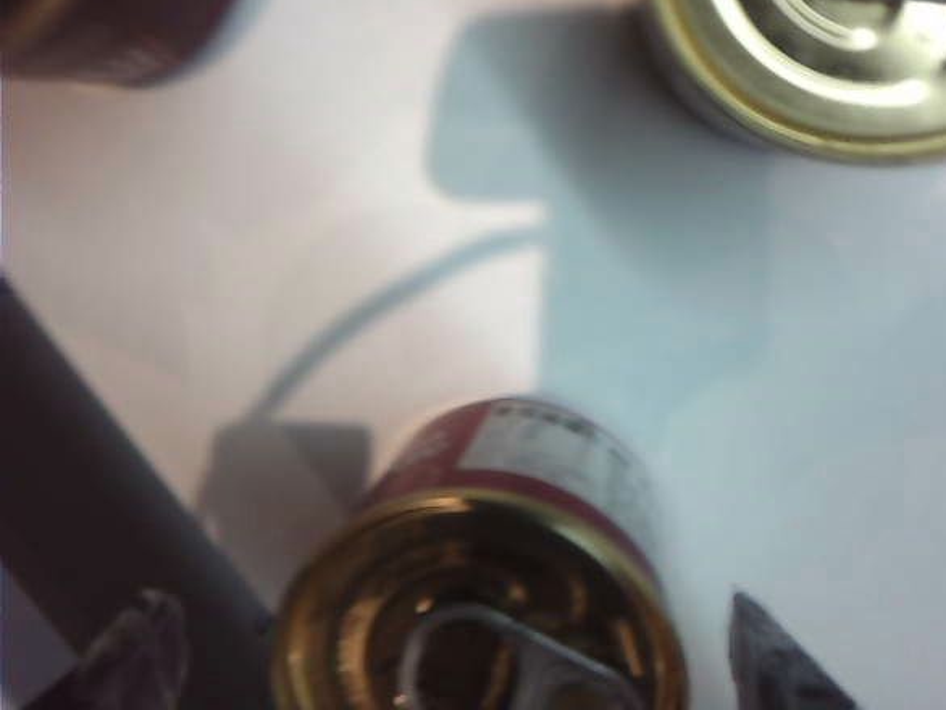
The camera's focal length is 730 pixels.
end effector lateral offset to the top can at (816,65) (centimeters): right by 3.9
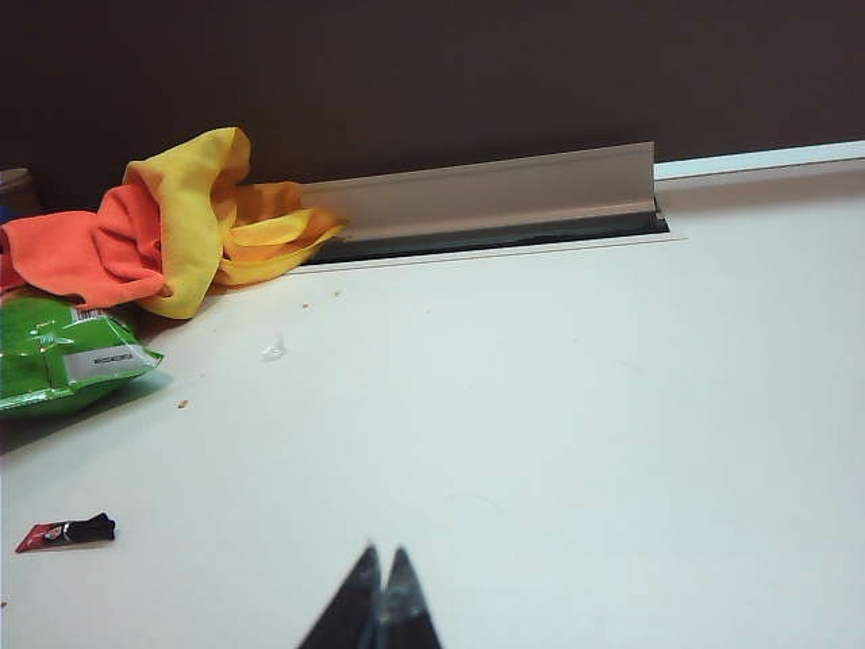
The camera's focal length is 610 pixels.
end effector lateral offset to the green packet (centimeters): left by 24.9
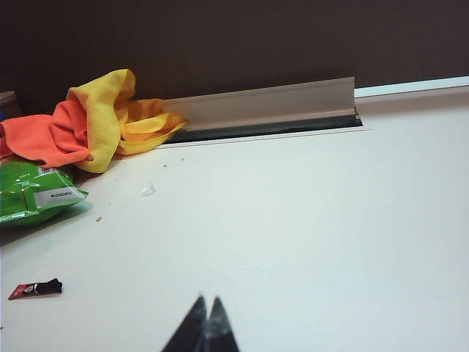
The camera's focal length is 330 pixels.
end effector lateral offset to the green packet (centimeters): left by 24.9
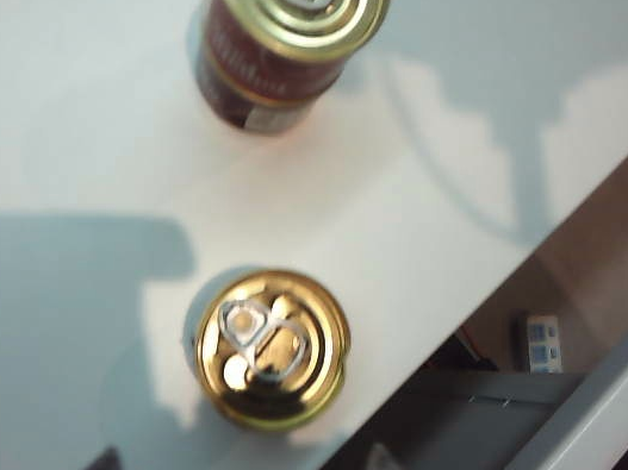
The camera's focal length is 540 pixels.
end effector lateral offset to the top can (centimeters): right by 1.3
